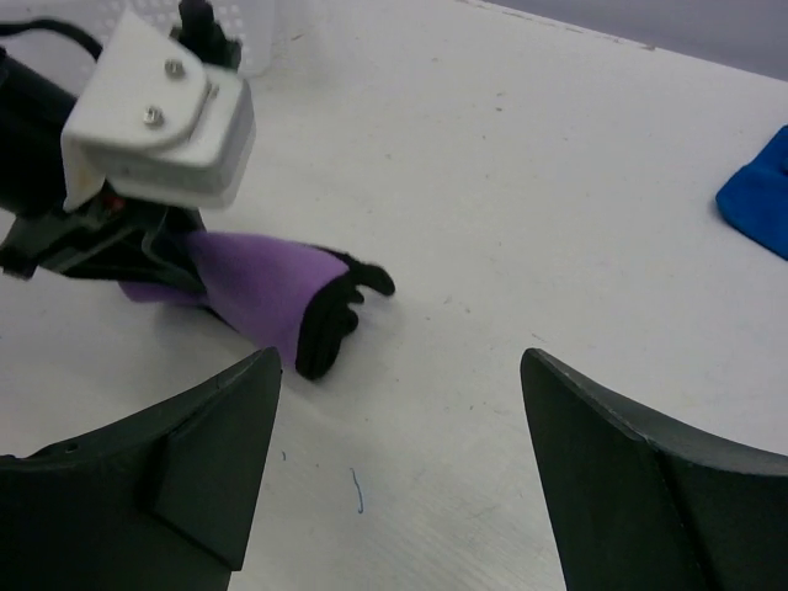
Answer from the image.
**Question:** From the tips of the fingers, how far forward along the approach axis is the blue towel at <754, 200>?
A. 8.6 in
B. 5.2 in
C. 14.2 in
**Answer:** A

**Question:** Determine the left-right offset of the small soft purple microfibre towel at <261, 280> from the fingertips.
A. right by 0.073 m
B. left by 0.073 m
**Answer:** B

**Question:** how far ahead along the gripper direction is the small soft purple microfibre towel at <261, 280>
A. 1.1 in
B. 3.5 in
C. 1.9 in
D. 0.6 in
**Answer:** B

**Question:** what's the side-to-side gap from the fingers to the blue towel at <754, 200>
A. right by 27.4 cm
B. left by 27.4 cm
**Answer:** A

